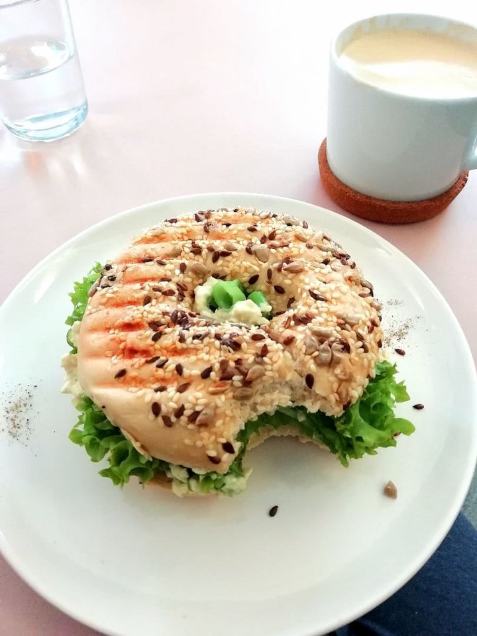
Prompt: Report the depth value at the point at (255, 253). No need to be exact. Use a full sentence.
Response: The camera is separated from the point at (255, 253) by 16 inches.

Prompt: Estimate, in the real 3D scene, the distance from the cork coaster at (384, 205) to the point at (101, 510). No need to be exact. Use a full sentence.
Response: The actual distance between the cork coaster at (384, 205) and the point at (101, 510) is close to 9 inches.

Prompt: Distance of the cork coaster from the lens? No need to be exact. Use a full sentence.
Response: The depth of the cork coaster is 19 inches.

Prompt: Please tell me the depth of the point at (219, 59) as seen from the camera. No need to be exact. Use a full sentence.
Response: The depth of the point at (219, 59) is 24 inches.

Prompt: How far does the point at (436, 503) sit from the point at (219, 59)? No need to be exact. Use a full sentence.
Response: A straight line from the point at (219, 59) to the point at (436, 503) would be 15 inches long.

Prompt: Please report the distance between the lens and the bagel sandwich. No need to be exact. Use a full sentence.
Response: The bagel sandwich has a depth from the camera of 15 inches.

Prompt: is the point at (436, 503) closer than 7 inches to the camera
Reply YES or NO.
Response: NO

